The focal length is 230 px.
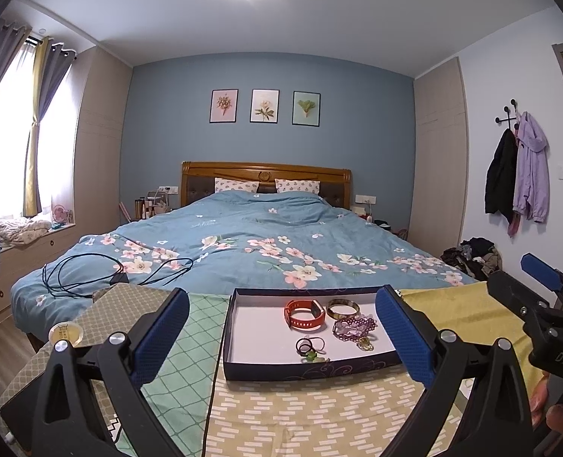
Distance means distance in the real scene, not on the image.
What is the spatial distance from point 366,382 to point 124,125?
3.24 meters

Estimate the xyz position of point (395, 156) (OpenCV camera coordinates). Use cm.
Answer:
(134.3, -84.6, 241.1)

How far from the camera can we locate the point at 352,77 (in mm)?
2205

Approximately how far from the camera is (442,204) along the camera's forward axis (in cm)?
193.9

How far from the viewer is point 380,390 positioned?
0.21 m

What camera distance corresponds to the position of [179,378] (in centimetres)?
21.0

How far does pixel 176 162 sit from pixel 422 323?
2.71 m

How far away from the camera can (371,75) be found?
219.6 centimetres

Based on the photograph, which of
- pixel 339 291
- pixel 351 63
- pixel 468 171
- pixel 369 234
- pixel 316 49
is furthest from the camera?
pixel 351 63

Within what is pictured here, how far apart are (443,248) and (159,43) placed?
369.2 cm

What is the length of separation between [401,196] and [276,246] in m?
2.20

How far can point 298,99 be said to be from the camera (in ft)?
7.40

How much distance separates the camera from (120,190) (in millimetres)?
2394

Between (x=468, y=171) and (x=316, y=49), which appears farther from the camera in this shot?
(x=316, y=49)

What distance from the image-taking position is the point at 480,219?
1.42 metres

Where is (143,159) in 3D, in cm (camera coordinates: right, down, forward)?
(-165.0, -81.8, 233.3)

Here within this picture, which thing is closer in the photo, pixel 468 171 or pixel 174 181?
pixel 468 171

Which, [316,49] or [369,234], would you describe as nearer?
[369,234]

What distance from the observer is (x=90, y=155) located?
5.721 feet

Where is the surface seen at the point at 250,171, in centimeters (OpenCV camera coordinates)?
(-32.1, -58.7, 232.4)

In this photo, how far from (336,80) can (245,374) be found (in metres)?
2.80

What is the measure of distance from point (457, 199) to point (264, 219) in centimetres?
178.9

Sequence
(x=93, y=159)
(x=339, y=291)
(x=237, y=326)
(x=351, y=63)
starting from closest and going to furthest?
(x=237, y=326), (x=339, y=291), (x=93, y=159), (x=351, y=63)
